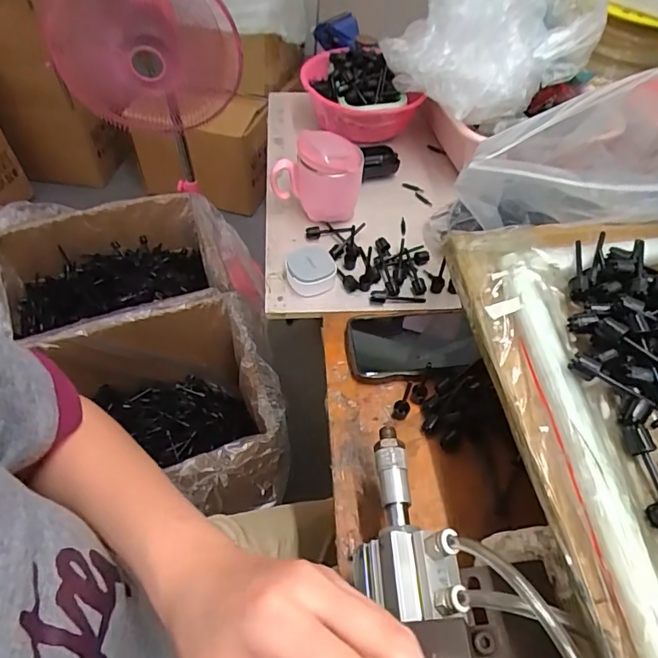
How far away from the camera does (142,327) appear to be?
2.898ft

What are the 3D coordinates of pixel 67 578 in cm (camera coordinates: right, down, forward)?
(-12.5, 11.9, 23.4)

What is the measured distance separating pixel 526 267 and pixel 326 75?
52.2 centimetres

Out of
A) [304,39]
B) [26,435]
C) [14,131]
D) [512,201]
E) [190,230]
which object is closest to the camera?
[26,435]

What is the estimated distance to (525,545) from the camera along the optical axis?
14.22 inches

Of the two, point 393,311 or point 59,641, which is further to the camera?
point 393,311

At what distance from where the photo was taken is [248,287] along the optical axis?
1.167 metres

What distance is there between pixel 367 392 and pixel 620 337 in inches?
9.15

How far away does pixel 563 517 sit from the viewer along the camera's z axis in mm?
277

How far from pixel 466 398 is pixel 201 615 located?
1.039 ft

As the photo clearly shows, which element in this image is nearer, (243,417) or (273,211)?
(273,211)

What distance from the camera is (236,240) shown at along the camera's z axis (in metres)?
1.166

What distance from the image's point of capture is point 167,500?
29.9cm

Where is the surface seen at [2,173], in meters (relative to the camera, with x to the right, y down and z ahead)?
(-1.099, -0.523, 1.647)

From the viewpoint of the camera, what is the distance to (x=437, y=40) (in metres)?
0.610

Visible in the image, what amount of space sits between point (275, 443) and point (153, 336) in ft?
1.116

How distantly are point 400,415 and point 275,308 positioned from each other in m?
0.194

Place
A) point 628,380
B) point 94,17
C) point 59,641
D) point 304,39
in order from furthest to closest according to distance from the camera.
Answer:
point 304,39 → point 94,17 → point 628,380 → point 59,641

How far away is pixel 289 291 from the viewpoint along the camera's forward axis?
56.7cm

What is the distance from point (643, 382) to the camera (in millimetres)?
307

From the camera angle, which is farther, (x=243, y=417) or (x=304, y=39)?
(x=304, y=39)

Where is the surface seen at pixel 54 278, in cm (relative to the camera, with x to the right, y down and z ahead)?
(-62.7, -11.5, 111.8)

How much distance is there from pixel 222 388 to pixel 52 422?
762 mm
